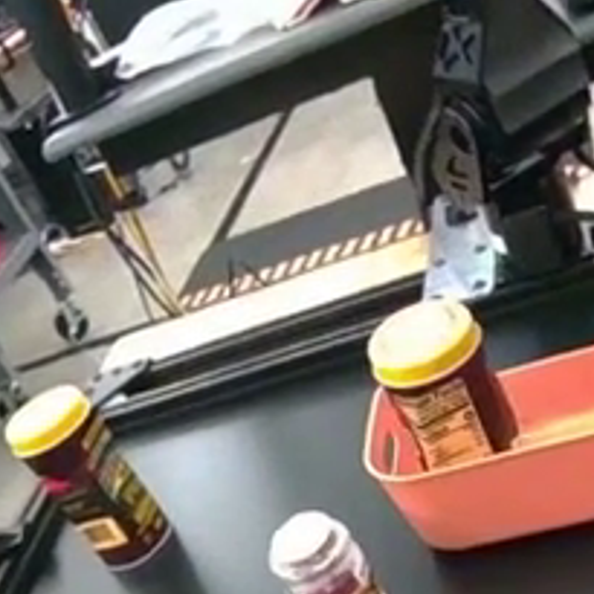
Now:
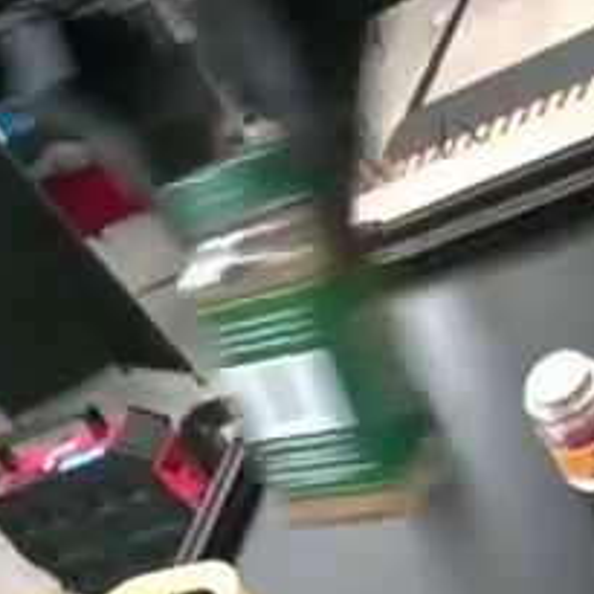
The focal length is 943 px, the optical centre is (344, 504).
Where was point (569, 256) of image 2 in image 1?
[332, 407]
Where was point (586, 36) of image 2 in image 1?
[377, 189]
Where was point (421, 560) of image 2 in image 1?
out of view
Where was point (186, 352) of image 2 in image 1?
out of view
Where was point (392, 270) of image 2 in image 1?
[162, 409]
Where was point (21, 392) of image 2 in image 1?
out of view
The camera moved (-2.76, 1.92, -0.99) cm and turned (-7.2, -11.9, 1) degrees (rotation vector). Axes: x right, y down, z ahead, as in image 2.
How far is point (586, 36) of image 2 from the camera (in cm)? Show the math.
Match in image 1: (377, 189)
Lens distortion: small
Corrected for the turn = (377, 189) rotated by (7.2, 11.9, -1) degrees = (578, 36)
Shift in x = 578 - 586 = -8 px, too small to triangulate
Depth by eye ≈ 316.6 cm
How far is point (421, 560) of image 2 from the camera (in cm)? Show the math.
Match in image 1: out of view, so can't triangulate
Depth by eye ≈ 49.0 cm
